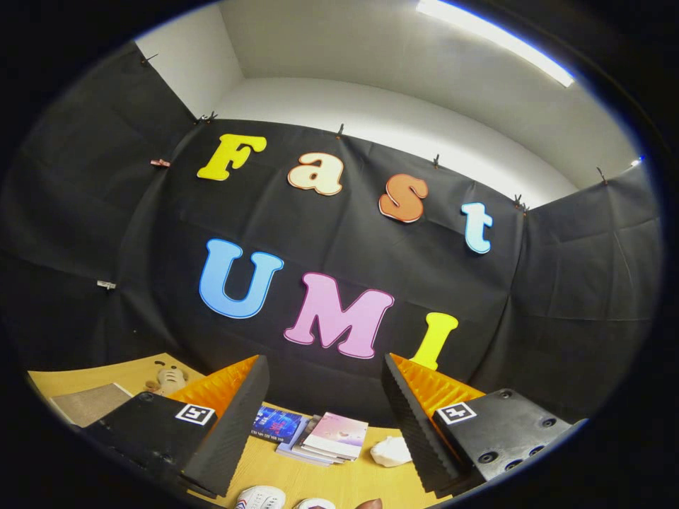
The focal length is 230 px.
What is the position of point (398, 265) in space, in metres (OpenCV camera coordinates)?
(0.229, 0.047, 0.877)

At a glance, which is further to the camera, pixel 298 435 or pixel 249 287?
pixel 249 287

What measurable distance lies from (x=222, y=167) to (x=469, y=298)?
4.469 feet

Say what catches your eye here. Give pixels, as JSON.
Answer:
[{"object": "wooden table", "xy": [310, 477]}]

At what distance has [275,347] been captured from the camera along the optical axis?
31.23 inches

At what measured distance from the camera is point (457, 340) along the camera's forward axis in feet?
2.648

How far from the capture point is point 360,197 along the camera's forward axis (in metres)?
0.952

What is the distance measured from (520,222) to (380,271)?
34.30 inches

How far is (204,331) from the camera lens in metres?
0.803

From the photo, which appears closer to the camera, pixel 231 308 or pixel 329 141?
pixel 231 308

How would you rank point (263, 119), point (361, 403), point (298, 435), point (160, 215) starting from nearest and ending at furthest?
point (298, 435)
point (361, 403)
point (160, 215)
point (263, 119)

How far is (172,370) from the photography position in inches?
22.26

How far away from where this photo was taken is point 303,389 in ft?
2.466

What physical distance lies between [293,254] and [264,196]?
1.101ft

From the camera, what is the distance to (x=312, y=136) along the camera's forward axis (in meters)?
1.069

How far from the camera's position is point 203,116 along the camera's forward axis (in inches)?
45.69

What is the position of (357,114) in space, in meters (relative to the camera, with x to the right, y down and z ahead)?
(0.126, -1.042, 1.247)

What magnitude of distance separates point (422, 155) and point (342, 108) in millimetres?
664
